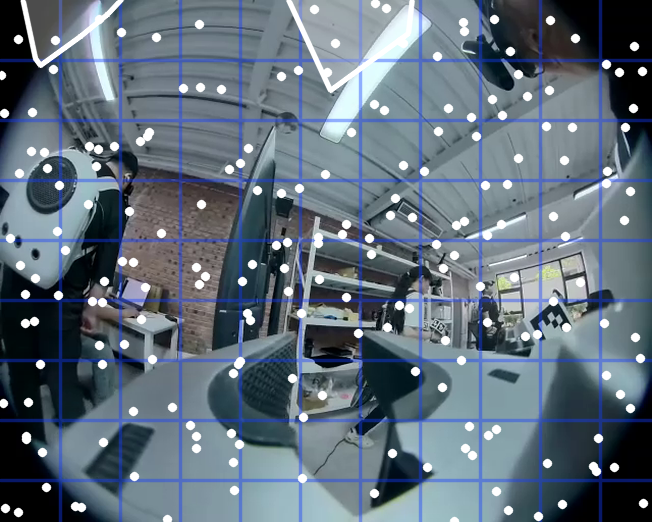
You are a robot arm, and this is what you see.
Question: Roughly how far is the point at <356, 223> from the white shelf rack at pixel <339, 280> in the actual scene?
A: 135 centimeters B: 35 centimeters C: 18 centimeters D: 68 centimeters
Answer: A

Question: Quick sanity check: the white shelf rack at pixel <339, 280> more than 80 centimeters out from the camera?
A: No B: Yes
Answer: B

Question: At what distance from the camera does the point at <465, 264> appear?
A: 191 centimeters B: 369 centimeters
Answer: B

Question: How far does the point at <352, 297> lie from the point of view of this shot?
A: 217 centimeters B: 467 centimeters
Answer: A

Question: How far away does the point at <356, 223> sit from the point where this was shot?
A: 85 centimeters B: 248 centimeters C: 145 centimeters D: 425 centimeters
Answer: B

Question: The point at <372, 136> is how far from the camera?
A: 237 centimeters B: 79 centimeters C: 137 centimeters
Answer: C

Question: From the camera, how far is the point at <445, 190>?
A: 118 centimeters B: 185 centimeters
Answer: B

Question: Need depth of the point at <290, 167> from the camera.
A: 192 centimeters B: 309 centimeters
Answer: A

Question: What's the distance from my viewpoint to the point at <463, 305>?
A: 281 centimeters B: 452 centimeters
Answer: A

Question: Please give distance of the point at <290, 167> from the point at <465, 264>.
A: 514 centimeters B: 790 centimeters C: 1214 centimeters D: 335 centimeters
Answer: A

